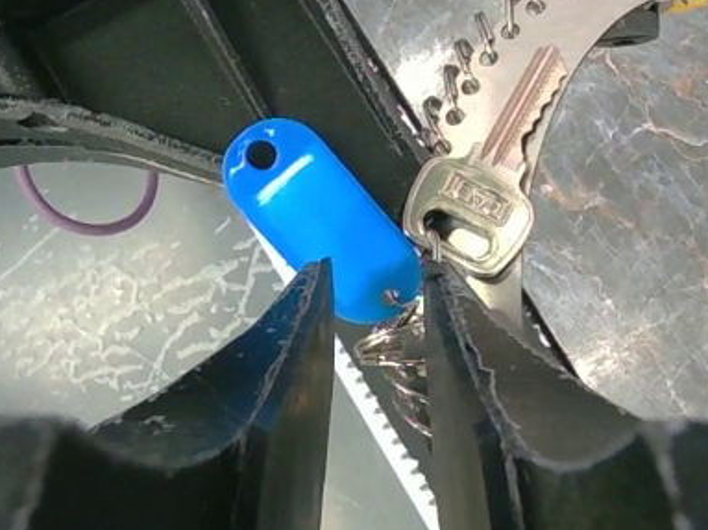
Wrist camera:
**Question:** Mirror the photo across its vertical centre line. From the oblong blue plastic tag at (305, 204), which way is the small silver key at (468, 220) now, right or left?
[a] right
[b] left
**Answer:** [b]

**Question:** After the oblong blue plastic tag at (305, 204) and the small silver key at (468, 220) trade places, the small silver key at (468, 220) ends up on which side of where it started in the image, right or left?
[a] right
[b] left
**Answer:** [b]

